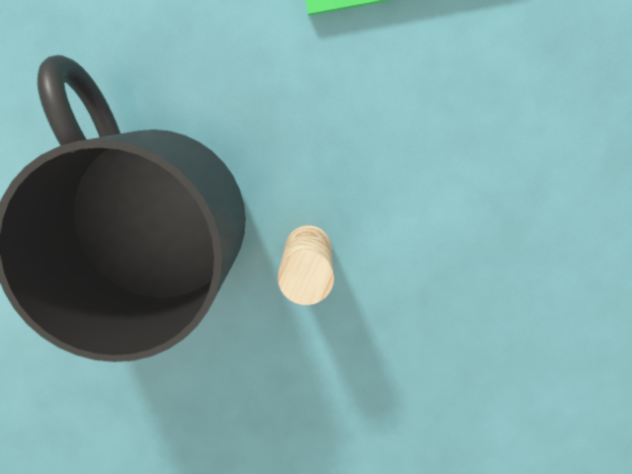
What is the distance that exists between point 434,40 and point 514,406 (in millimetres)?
198

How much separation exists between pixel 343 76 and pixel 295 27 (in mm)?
32

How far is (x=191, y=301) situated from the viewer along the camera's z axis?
291 millimetres

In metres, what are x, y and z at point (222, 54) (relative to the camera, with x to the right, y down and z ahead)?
(-0.045, -0.087, 0.289)

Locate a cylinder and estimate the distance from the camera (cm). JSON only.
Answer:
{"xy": [306, 266], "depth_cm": 25.7}

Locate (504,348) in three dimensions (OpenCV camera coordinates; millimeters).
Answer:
(100, 59, 322)

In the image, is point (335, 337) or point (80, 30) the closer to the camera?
point (80, 30)

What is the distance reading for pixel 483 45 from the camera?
0.943 ft

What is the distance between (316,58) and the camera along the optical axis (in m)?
0.289

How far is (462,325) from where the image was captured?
1.047 ft

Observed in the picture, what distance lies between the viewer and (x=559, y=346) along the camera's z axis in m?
0.321

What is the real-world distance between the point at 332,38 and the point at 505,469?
0.824 feet

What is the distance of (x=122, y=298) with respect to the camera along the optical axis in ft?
0.989

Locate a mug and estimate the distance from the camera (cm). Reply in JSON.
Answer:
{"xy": [116, 230], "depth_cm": 30.5}

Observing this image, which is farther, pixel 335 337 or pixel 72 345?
pixel 335 337

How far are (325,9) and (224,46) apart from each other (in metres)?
0.051

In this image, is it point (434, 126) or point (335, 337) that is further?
point (335, 337)

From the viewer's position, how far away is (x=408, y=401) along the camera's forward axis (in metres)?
0.329

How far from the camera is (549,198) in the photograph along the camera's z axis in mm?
303
